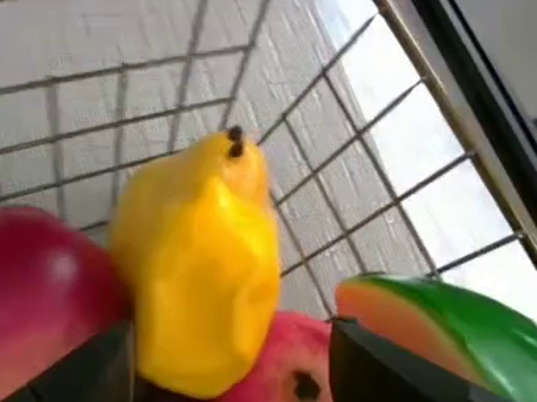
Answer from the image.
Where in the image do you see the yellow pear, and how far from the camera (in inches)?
x=201, y=264, 5.5 inches
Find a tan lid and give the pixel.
no tan lid in view
